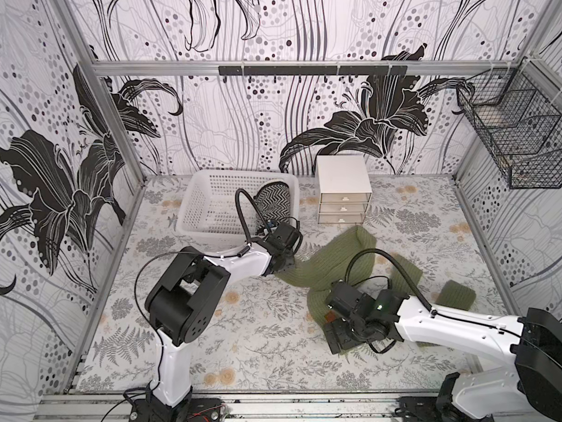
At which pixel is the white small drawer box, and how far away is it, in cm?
(344, 184), 102.0 cm
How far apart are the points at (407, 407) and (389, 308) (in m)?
0.326
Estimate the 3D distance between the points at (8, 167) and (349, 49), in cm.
84.9
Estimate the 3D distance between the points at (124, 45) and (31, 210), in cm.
48.5
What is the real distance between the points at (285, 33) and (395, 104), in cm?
41.5
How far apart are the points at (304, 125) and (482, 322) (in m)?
0.804
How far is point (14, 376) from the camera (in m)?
0.710
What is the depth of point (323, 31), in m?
0.884
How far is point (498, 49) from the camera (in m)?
0.917
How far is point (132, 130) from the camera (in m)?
1.109
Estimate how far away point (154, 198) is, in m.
1.177
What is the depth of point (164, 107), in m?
1.054
